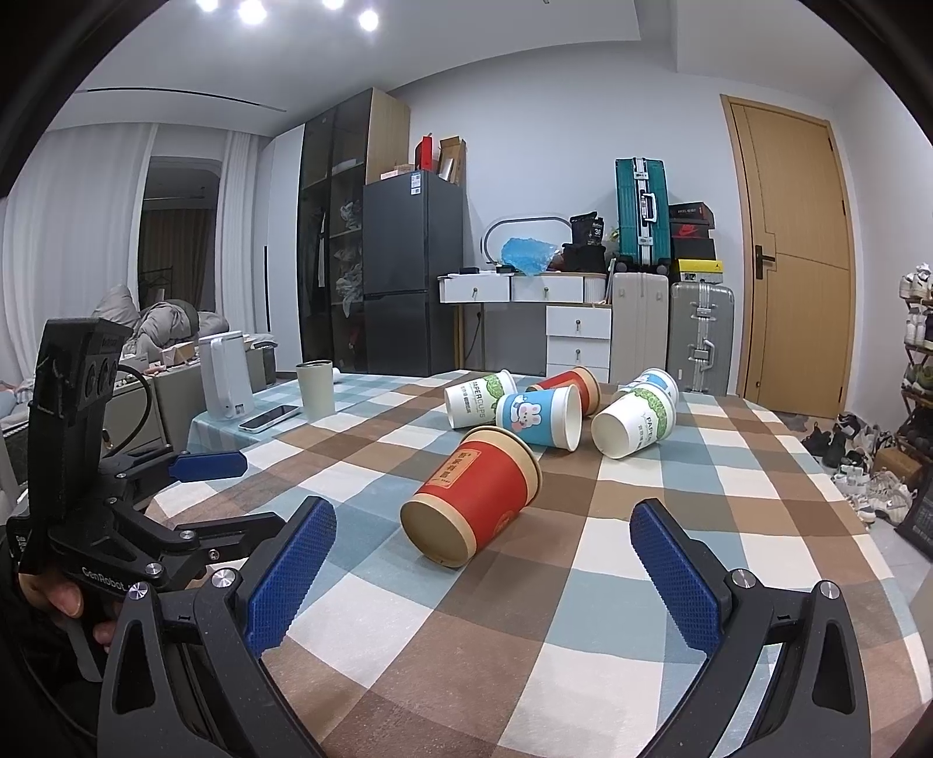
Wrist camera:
Carrying the phone to the red paper cup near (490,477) means a horizontal move to the right in the frame.
Judged by distance to the camera, the phone versus the red paper cup is farther.
